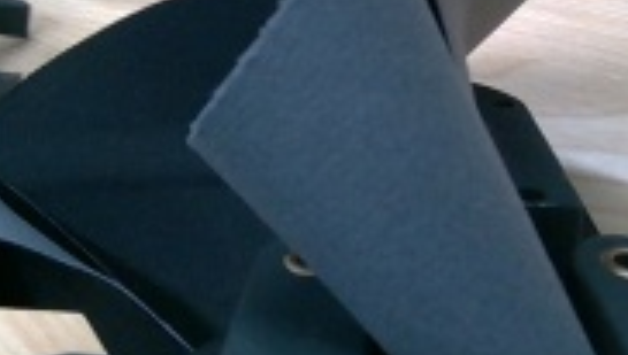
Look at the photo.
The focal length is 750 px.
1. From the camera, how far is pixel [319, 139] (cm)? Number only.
6.1
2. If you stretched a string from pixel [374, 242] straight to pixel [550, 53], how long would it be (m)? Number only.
0.208
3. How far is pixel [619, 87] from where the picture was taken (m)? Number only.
0.229
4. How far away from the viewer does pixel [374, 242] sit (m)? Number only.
0.063
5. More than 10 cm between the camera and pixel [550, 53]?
Yes.
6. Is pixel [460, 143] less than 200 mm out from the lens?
Yes.
